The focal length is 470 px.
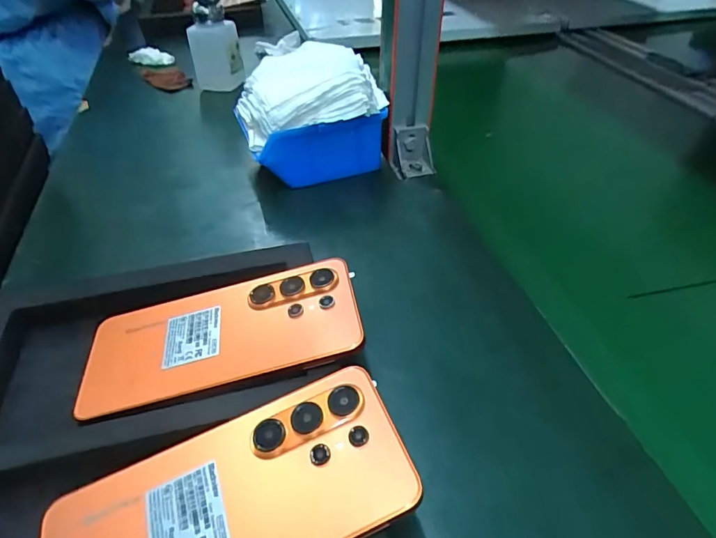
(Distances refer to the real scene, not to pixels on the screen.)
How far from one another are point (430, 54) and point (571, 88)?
75.6cm

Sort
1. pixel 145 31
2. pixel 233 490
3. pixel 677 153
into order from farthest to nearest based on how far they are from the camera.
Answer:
pixel 677 153 → pixel 145 31 → pixel 233 490

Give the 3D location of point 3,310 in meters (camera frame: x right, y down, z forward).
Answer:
(-0.233, 0.027, 0.309)

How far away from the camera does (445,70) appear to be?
2.942 ft

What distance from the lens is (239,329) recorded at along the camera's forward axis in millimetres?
287

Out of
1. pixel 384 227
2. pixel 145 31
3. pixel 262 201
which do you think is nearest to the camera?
pixel 384 227

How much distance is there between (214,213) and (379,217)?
0.155 metres

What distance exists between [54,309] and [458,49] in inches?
30.56

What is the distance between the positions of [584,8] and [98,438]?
48.91 inches

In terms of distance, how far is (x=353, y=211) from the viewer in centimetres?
44.3

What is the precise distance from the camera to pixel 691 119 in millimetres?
1072

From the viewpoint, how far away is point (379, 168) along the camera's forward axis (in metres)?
0.489

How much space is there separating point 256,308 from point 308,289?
0.034m

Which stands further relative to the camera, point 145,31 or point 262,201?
point 145,31

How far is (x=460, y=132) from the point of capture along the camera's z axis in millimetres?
1120

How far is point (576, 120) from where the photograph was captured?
3.647ft

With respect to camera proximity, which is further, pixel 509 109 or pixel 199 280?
pixel 509 109

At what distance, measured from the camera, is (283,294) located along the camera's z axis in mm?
298

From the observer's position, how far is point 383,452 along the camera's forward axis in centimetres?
21.6

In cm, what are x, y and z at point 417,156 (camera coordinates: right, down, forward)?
(6.2, -11.6, 48.5)

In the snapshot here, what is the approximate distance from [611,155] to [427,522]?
121.0cm

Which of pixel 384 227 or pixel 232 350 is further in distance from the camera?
pixel 384 227

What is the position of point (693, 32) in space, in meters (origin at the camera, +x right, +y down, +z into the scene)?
(0.792, -0.559, 1.107)
